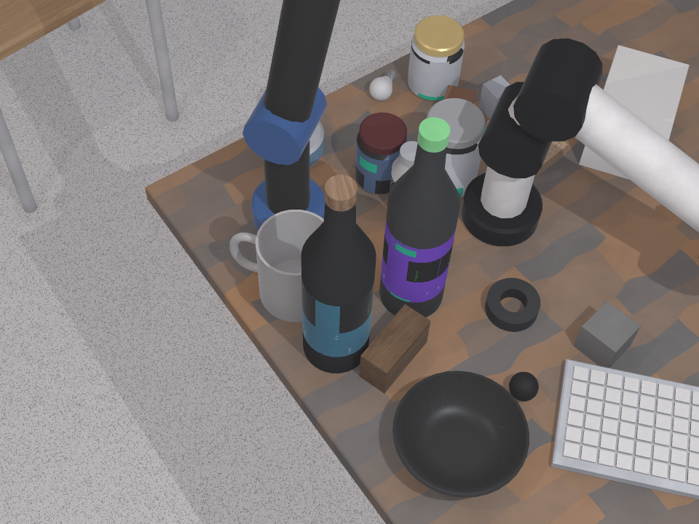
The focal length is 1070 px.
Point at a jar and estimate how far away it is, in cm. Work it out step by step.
Pixel: (435, 57)
Edges: (430, 100), (441, 15)
Span in pixels = √((441 - 430)² + (100 - 15)²) = 86 px
Actual span ≈ 11.1 cm
Distance from the camera = focal length × actual span / span in pixels = 1070 × 11.1 / 86 = 138.1 cm
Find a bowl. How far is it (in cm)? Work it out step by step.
Pixel: (461, 434)
Edges: (393, 434), (528, 434)
Span in pixels = 528 - 393 = 135 px
Actual span ≈ 14.5 cm
Distance from the camera = focal length × actual span / span in pixels = 1070 × 14.5 / 135 = 114.9 cm
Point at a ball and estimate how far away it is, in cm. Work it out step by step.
Pixel: (523, 386)
Edges: (509, 386), (538, 386)
Span in pixels = 538 - 509 = 29 px
Actual span ≈ 3.2 cm
Distance from the camera = focal length × actual span / span in pixels = 1070 × 3.2 / 29 = 118.1 cm
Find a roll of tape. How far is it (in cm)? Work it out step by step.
Pixel: (507, 316)
Edges: (486, 298), (538, 311)
Span in pixels = √((538 - 486)² + (311 - 298)²) = 54 px
Actual span ≈ 6.1 cm
Distance from the camera = focal length × actual span / span in pixels = 1070 × 6.1 / 54 = 120.9 cm
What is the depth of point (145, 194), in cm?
230.5
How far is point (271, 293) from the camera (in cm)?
121.6
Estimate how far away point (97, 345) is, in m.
2.10
